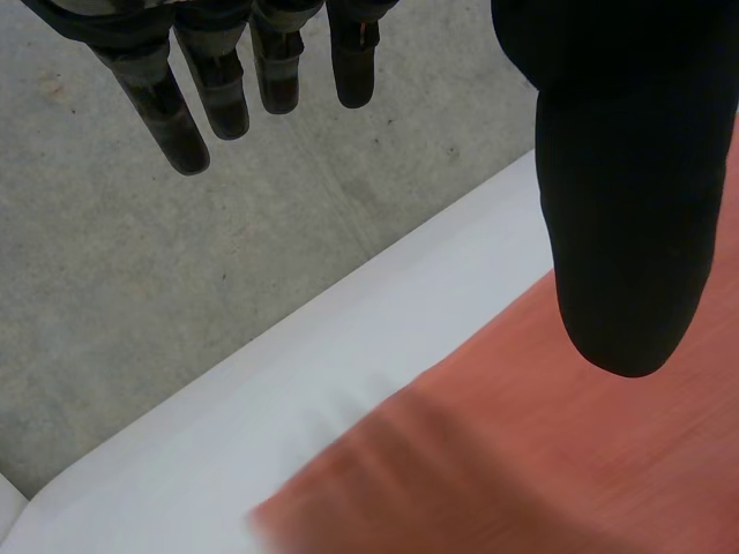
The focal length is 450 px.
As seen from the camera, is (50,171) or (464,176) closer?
(50,171)

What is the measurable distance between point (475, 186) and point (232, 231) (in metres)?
0.412

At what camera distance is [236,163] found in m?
0.638

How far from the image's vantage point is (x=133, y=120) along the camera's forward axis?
58.6 centimetres

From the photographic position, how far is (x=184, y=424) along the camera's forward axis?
0.517m

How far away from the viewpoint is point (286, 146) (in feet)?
2.173

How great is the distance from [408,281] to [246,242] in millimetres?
252

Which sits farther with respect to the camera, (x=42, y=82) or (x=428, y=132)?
(x=428, y=132)

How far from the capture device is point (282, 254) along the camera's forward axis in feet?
2.210

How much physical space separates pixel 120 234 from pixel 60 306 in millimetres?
117

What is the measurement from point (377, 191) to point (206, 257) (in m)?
0.278

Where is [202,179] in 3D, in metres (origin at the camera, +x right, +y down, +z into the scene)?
(-0.232, -0.140, 0.624)

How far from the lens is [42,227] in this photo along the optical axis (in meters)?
0.560

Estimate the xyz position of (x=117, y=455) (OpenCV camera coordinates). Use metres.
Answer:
(-0.302, 0.209, 0.536)

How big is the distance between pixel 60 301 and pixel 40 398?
12.8 cm

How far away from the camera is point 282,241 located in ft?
2.204

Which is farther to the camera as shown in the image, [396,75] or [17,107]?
[396,75]

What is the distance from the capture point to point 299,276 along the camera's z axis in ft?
2.250

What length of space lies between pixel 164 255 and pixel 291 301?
18.7cm

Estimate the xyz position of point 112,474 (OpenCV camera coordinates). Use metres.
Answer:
(-0.282, 0.213, 0.492)

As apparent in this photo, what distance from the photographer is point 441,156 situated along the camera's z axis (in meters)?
0.756
